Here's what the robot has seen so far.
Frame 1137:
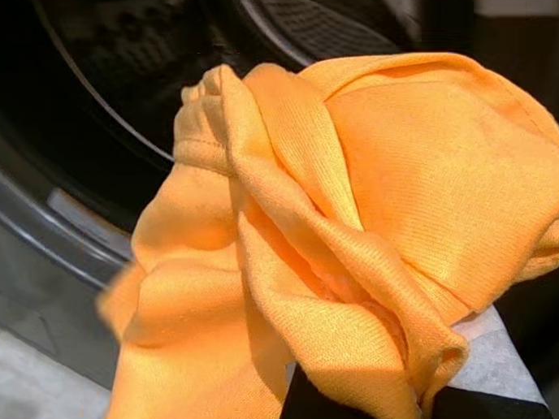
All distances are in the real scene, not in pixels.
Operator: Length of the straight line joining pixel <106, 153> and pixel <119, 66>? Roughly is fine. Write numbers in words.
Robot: one hundred forty-six millimetres
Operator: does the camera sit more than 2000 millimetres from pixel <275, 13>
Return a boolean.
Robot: false
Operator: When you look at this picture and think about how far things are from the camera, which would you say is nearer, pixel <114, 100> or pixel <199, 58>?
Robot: pixel <114, 100>
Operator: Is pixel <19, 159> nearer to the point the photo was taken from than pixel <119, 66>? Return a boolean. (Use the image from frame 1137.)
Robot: true
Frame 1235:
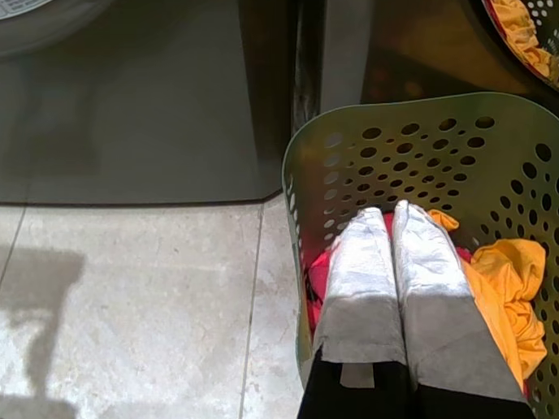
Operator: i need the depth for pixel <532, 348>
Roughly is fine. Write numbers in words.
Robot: five hundred twenty-seven millimetres
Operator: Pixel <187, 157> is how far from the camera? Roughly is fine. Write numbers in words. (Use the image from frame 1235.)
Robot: six hundred eighty-seven millimetres
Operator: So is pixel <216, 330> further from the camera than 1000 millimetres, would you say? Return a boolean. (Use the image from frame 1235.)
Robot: false
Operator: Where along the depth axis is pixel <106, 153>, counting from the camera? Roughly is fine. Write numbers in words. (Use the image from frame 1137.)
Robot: five hundred fifty-six millimetres
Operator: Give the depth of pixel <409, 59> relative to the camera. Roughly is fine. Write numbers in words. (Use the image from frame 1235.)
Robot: four hundred eighty-nine millimetres
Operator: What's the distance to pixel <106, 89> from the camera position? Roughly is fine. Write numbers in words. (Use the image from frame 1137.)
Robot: five hundred ninety-nine millimetres
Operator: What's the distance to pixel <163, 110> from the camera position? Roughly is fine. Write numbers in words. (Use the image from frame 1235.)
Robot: six hundred nine millimetres
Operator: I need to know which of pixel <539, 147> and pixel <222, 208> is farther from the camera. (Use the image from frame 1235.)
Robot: pixel <222, 208>
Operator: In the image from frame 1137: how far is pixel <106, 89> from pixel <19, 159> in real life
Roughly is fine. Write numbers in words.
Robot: one hundred seventeen millimetres
